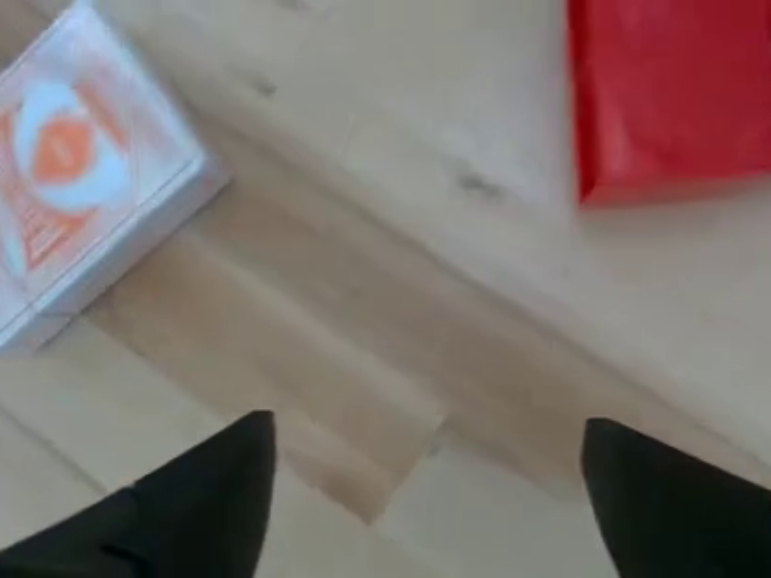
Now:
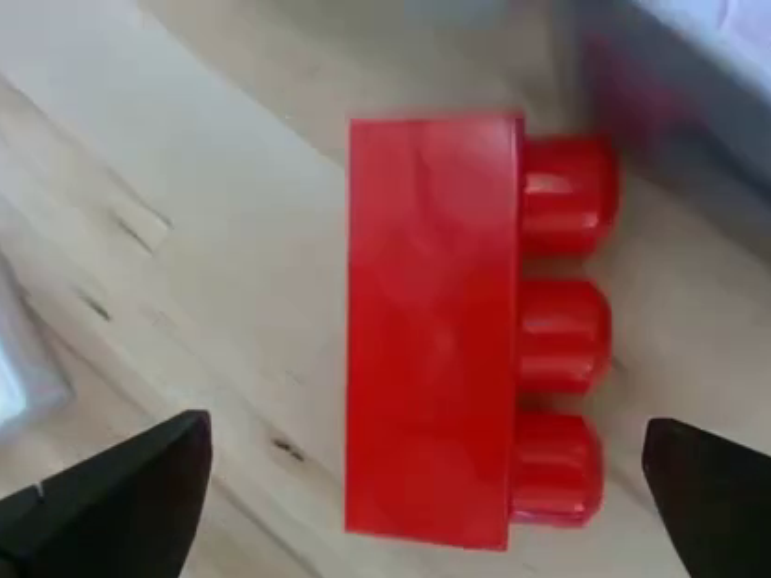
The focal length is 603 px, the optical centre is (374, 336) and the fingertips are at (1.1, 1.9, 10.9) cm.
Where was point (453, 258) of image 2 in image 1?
out of view
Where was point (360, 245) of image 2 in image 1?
out of view
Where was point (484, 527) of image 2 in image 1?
[755, 134]
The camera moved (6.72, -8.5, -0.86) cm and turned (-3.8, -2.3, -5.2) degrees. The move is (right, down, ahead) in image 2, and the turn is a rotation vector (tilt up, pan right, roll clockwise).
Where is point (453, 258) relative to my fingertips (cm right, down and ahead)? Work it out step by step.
In image 1: out of view, so can't triangulate
Estimated depth ~ 12.9 cm
Right of the camera = (x - centre x) * depth / focal length = (453 - 374) * 12.9 / 603 = 1.7 cm
Down from the camera = (y - centre y) * depth / focal length = (258 - 336) * 12.9 / 603 = -1.7 cm
From the fingertips = (right, down, depth) - fingertips = (1.7, -1.7, 12.9) - (1.1, 1.9, 10.9) = (0.6, -3.6, 2.0) cm
Between the fingers? no
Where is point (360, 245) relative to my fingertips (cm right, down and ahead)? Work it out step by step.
In image 1: out of view, so can't triangulate
Estimated depth ~ 13.4 cm
Right of the camera = (x - centre x) * depth / focal length = (360 - 374) * 13.4 / 603 = -0.3 cm
Down from the camera = (y - centre y) * depth / focal length = (245 - 336) * 13.4 / 603 = -2.0 cm
From the fingertips = (right, down, depth) - fingertips = (-0.3, -2.0, 13.4) - (1.1, 1.9, 10.9) = (-1.4, -3.9, 2.5) cm
Between the fingers? no
